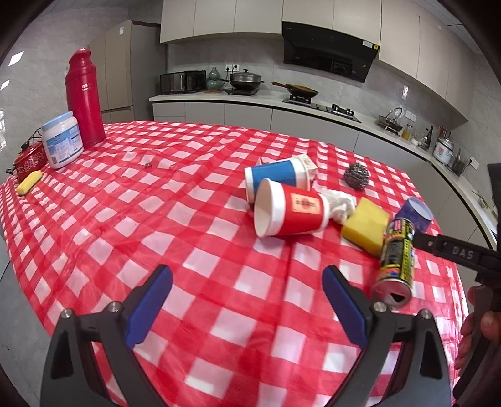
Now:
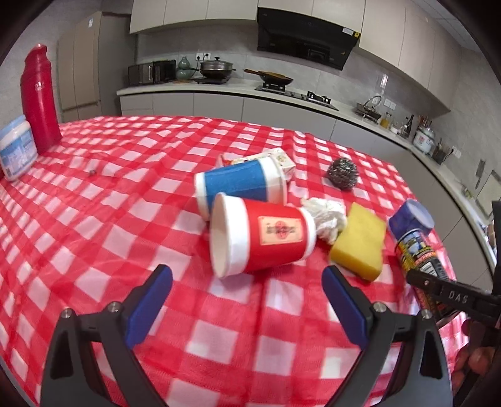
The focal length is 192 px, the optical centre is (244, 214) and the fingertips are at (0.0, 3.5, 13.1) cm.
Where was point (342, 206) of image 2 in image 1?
[352, 198]
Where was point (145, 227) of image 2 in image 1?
[202, 205]
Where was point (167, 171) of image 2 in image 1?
[215, 168]
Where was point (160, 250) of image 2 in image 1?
[215, 220]
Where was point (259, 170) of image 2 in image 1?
[290, 166]
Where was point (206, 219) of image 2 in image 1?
[251, 201]
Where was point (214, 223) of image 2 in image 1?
[257, 202]
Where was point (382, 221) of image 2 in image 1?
[387, 213]
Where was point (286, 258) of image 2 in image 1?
[308, 226]
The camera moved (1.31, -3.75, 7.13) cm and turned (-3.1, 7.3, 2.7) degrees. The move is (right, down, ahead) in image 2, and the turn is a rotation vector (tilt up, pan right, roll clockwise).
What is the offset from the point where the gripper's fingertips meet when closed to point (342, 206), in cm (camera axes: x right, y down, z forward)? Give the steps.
Match in image 1: (352, 198)
Lens distortion: too large to triangulate
Estimated depth: about 19.4 cm
Right of the camera: about 10.9 cm
Down from the camera: about -0.8 cm
Offset = (right, down, depth) - fingertips = (10.9, -0.8, 19.4) - (0.0, 3.5, 13.1) = (10.9, -4.3, 6.3) cm
Between the fingers? no
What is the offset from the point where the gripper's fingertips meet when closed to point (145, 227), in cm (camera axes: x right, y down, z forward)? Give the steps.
Match in image 1: (202, 205)
Lens distortion: too large to triangulate
Estimated depth: about 19.0 cm
Right of the camera: about -10.8 cm
Down from the camera: about 1.5 cm
Offset = (right, down, depth) - fingertips = (-10.8, 1.5, 19.0) - (0.0, 3.5, 13.1) = (-10.8, -2.0, 5.9) cm
Between the fingers? no
